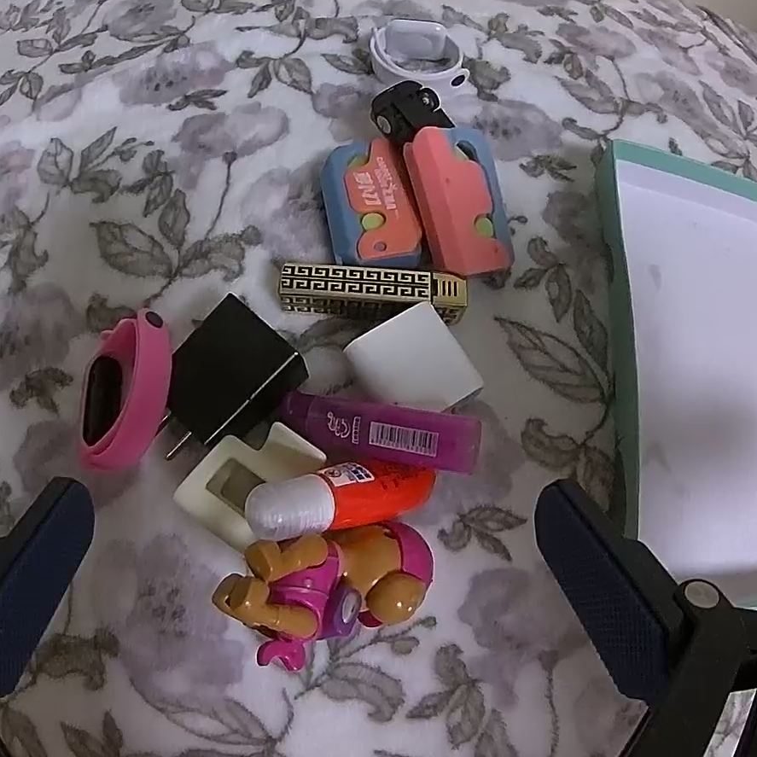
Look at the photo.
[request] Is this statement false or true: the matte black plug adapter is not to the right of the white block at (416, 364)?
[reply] True.
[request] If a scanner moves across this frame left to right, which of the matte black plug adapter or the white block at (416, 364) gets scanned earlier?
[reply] The matte black plug adapter.
